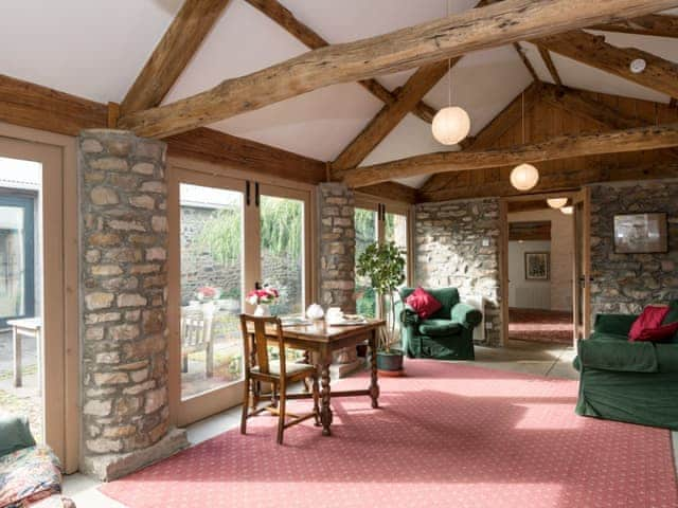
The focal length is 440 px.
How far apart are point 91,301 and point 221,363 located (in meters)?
1.54

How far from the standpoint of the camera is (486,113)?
21.1ft

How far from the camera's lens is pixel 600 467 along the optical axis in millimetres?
2943

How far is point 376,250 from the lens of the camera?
5.30 m

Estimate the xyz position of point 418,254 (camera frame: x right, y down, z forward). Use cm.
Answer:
(140, 1, 767)

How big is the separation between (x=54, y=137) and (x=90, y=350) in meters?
1.41

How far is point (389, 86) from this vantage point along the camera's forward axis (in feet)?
16.0

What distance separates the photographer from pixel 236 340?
4.27 m

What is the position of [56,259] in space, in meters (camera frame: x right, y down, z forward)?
(-1.85, 0.04, 2.87)

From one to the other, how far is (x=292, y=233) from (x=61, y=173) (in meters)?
2.47

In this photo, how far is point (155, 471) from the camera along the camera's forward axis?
9.71 feet

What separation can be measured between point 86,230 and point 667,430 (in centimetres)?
469

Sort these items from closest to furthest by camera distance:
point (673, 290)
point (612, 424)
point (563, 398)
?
point (612, 424) → point (563, 398) → point (673, 290)

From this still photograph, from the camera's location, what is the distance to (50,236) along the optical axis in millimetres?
2844

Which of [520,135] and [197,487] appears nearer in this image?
[197,487]

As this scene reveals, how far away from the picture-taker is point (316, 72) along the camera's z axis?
2.37 m

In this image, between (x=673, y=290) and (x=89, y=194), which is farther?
(x=673, y=290)

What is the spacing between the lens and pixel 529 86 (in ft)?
20.8

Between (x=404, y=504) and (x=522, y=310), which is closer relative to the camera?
(x=404, y=504)

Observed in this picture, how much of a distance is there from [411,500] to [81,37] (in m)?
3.38

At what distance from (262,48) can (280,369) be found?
2.54 metres

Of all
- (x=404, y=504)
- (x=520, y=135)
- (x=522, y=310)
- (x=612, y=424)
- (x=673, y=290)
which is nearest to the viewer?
(x=404, y=504)

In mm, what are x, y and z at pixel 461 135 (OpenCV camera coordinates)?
(958, -925, 3439)
